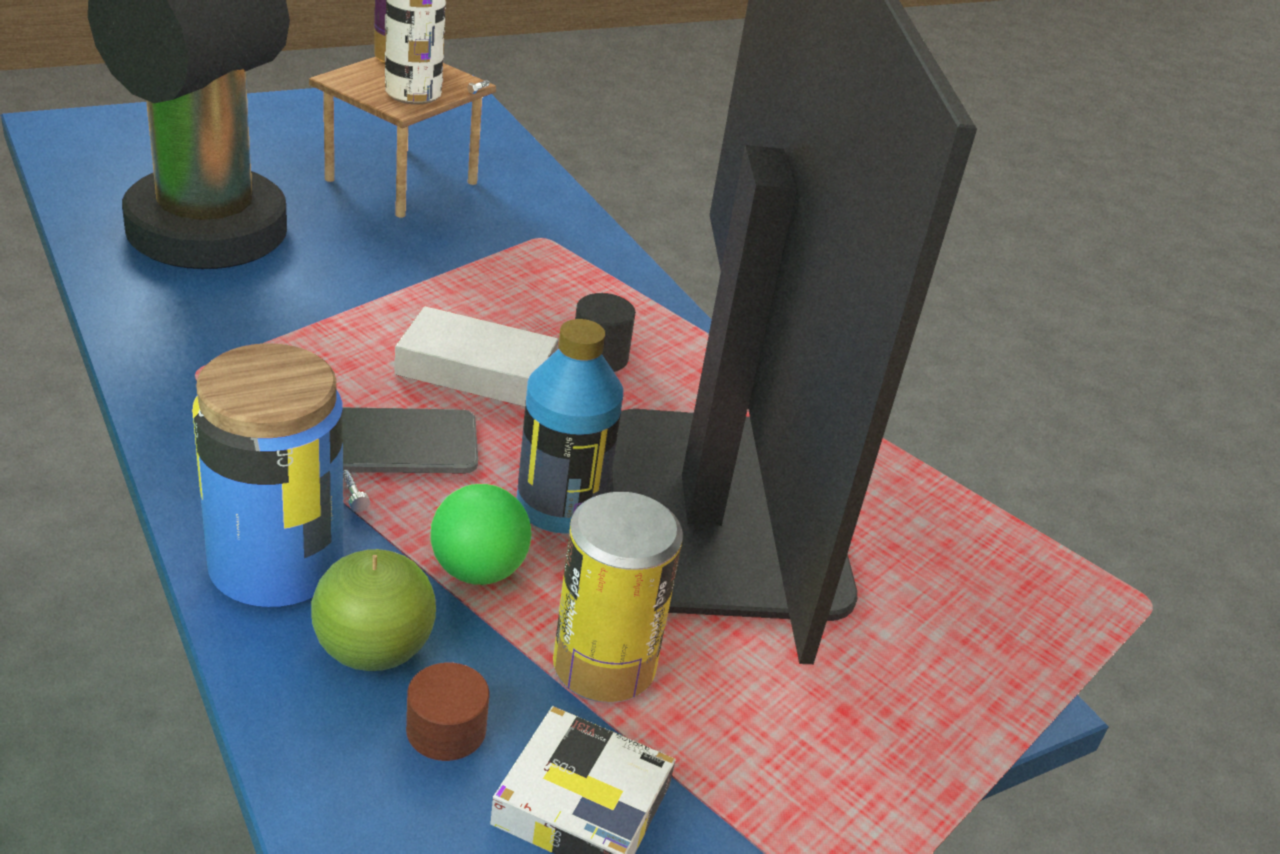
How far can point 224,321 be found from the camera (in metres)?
1.086

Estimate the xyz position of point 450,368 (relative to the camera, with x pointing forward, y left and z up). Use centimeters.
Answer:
(103.7, 15.0, 4.6)

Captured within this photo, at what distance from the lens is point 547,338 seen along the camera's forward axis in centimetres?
107.4

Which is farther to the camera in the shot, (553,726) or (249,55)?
(249,55)

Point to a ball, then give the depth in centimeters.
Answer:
(480, 534), 83.5 centimeters

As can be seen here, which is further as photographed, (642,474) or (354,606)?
(642,474)

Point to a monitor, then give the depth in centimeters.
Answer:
[804, 308], 74.8 centimeters

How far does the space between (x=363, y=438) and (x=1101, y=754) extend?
1299 mm

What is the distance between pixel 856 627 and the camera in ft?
2.926

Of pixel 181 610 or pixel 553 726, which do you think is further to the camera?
pixel 181 610

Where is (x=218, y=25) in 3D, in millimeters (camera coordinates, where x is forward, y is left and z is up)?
(1036, 334, 319)

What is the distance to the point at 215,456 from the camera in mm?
766

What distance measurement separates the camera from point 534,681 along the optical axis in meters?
0.818

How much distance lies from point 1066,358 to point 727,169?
6.038 ft

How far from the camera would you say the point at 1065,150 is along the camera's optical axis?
355.7 centimetres

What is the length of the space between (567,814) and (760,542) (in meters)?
0.286

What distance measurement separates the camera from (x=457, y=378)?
3.416 ft

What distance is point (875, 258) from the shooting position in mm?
616

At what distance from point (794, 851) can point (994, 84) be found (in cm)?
352.5
